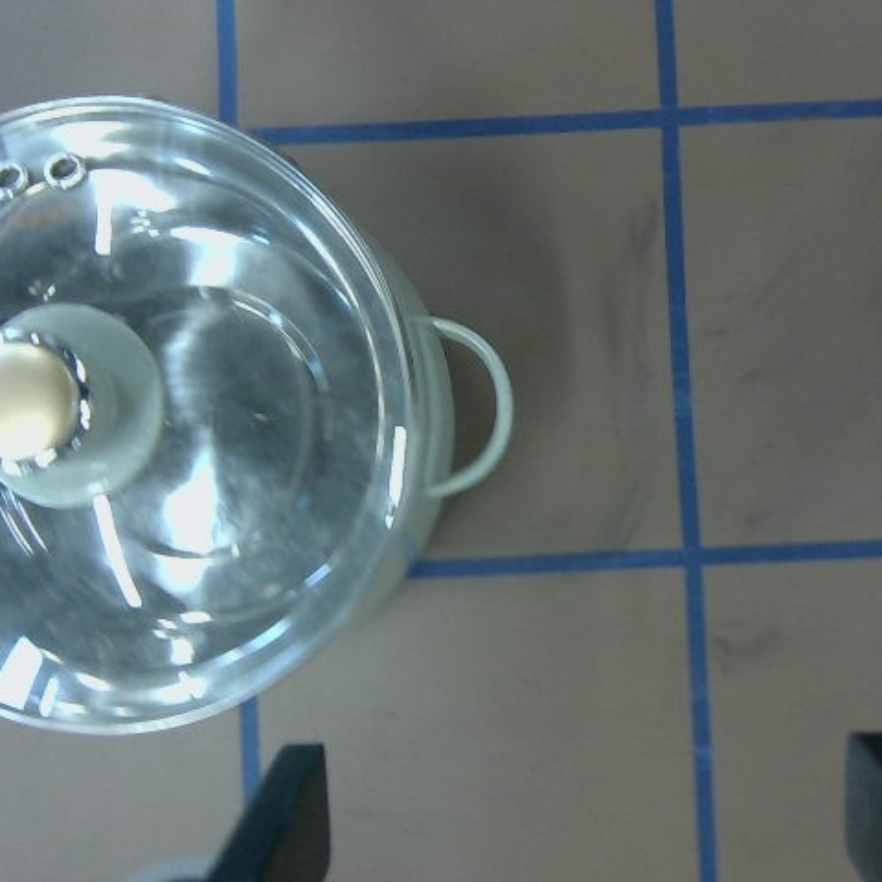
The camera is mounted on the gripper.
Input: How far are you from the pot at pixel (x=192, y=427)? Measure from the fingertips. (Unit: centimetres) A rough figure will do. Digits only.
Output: 29
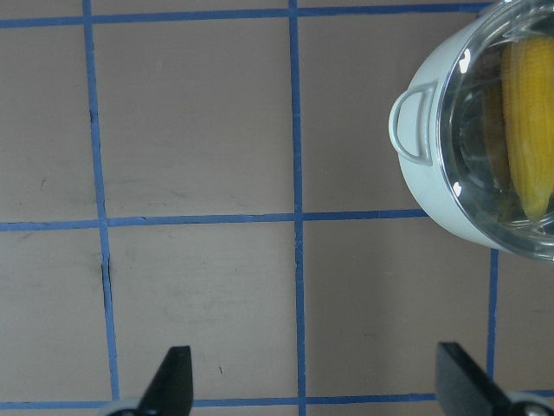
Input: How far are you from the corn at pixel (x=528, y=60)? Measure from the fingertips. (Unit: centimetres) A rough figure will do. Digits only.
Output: 37
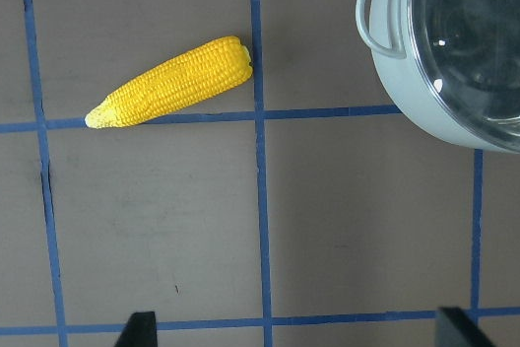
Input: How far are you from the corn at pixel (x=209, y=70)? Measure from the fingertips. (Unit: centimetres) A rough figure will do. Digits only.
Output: 32
